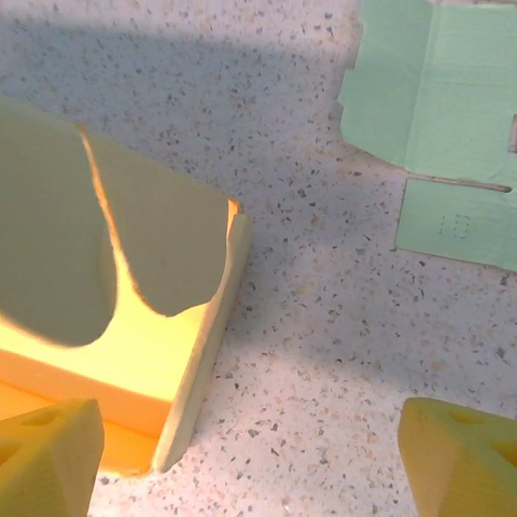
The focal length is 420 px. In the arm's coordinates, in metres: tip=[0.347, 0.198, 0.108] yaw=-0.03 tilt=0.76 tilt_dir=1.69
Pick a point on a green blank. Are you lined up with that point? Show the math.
Green blank: at (484, 140)
Spot straight below the gripper: (280, 403)
Gap right in the picture ≈ 0.100 m
Gap up in the picture ≈ 0.118 m
Picture right, in the arm's axes = (cos(yaw), sin(yaw)) = (cos(-0.03), sin(-0.03)) = (1.000, -0.030)
Picture up, in the arm's axes = (-sin(yaw), cos(yaw)) = (0.030, 1.000)
Move = gap right × picture right + gap up × picture up = 0.100 × (1.000, -0.030) + 0.118 × (0.030, 1.000) = (0.104, 0.115) m
Goal = tip + move = (0.347, 0.198) + (0.104, 0.115) = (0.451, 0.313) m
Distance to move = √(0.104² + 0.115²) = 0.155 m
Lined up (within 0.02 m)? 0.155 ≥ 0.02, so no
